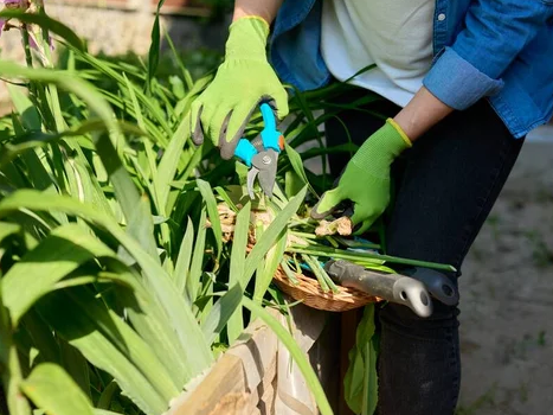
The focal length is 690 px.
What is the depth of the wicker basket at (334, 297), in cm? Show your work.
Edge pixels: (276, 270), (377, 302)
Real size across the view ≈ 16.4 cm
Size in pixels = √((377 − 276)² + (302 − 270)²) = 106 px
Distance = focal length × real size ÷ size in pixels = 690 × 16.4 ÷ 106 = 106.8 cm
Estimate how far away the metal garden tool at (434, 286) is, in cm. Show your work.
Edge pixels: (402, 270), (458, 301)
Real size across the view ≈ 9.7 cm
Size in pixels = √((458 − 402)² + (301 − 270)²) = 64 px
Distance = focal length × real size ÷ size in pixels = 690 × 9.7 ÷ 64 = 104.6 cm
